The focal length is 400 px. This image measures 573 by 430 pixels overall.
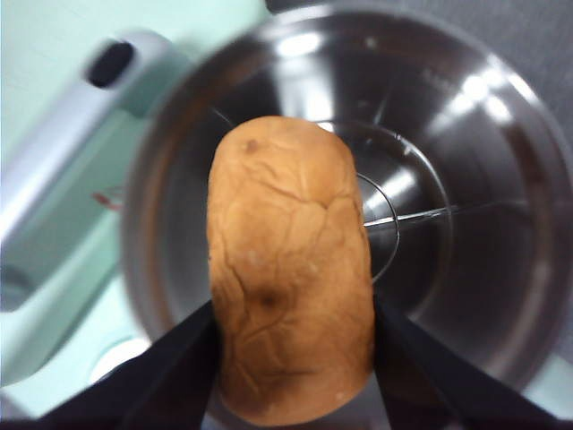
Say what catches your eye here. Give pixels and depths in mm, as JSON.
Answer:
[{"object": "potato", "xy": [288, 279], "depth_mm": 99}]

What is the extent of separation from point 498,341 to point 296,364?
0.09 meters

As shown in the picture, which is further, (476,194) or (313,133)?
(476,194)

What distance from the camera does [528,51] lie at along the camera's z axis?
289mm

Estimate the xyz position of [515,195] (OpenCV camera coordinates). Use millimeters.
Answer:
(81, -7, 148)

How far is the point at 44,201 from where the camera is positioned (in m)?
0.16

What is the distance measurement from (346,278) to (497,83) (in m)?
0.09

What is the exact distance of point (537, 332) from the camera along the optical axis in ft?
0.43

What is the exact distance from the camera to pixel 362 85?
0.547ft

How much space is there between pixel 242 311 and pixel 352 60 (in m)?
0.11

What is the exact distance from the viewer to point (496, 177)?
0.15 m

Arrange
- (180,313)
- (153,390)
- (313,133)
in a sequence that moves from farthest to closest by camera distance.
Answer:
(180,313), (313,133), (153,390)

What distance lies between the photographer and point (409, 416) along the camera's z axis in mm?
88

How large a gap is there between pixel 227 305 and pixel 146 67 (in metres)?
0.11

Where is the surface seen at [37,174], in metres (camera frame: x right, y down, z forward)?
(-0.099, -0.015, 0.156)

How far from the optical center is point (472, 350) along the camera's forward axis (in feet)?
0.49

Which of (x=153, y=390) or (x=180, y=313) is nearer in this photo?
(x=153, y=390)

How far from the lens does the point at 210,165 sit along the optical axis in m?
0.17
